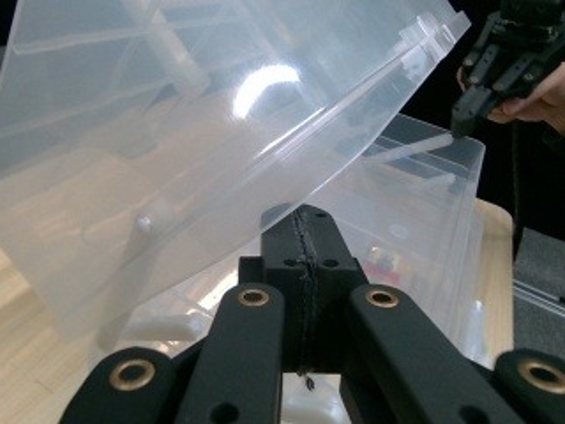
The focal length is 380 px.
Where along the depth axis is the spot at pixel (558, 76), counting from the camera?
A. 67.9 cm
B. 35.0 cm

B

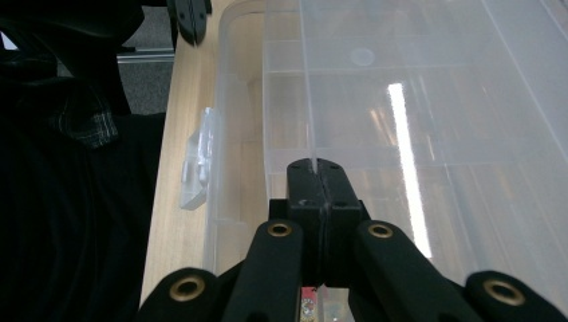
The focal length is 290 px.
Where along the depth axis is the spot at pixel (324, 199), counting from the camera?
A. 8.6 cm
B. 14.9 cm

A

